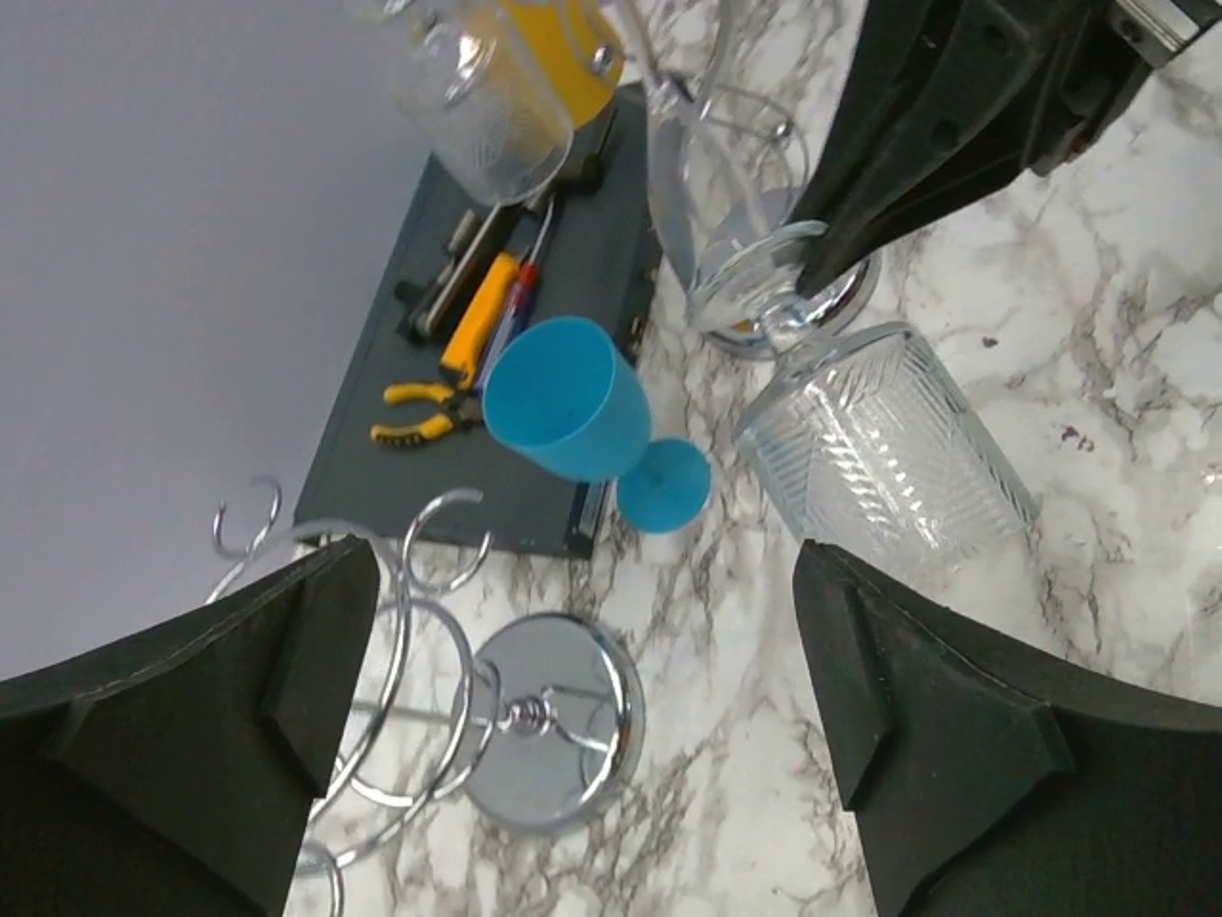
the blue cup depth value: 476 mm.
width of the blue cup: 100 mm.
